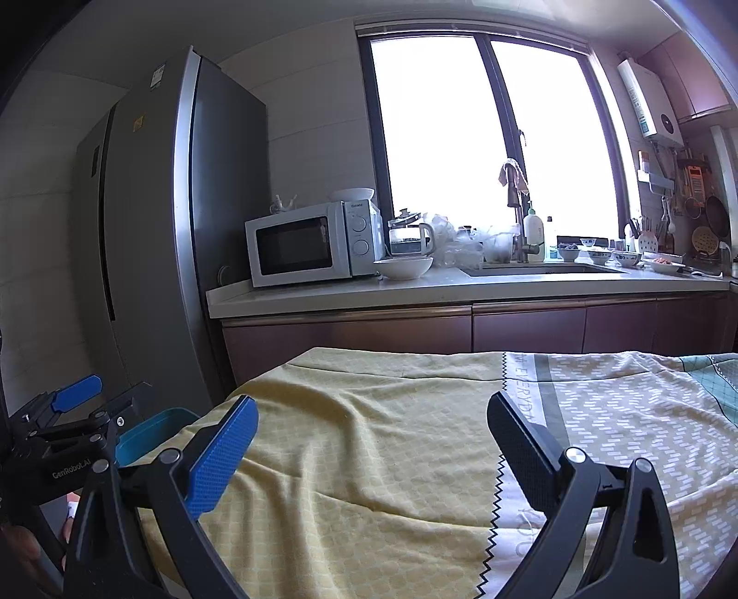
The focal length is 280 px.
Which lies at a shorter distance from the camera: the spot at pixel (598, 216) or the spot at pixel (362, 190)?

spot at pixel (362, 190)

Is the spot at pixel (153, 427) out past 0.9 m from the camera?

no

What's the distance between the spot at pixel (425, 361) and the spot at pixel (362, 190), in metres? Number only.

0.709

